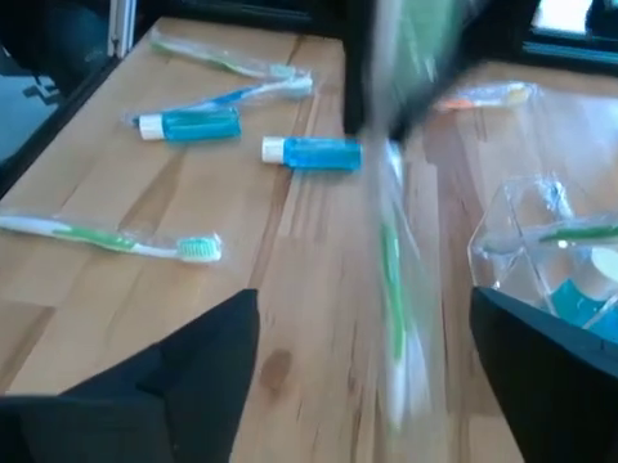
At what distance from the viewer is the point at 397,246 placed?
13.13 inches

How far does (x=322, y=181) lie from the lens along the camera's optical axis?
376 millimetres

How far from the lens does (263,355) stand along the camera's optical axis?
27.4cm

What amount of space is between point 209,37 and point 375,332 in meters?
0.434

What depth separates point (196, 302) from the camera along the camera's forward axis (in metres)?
0.297

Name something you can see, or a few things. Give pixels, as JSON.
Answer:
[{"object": "clear container", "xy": [582, 278]}]

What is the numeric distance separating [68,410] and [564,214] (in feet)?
1.329

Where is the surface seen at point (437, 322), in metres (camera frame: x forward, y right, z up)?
(0.291, 0.092, -0.065)

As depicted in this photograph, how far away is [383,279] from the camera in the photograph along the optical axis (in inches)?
12.32

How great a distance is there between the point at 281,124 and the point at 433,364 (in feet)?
0.900

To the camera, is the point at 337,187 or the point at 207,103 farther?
the point at 207,103

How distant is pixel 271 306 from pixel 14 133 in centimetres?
183.7

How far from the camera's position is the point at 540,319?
81 mm

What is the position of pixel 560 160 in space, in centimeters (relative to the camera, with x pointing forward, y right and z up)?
(40.7, 25.6, 7.3)

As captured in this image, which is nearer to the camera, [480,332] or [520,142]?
[480,332]

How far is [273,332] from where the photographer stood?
28.4 centimetres

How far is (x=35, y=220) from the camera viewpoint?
327 mm

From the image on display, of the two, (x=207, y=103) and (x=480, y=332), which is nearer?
(x=480, y=332)
